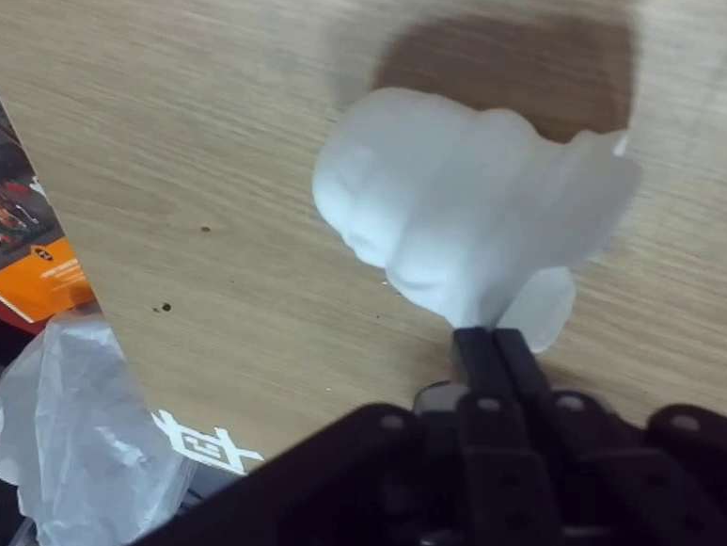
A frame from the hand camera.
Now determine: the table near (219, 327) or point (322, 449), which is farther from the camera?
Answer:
The table near (219, 327)
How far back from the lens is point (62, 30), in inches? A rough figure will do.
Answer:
9 inches
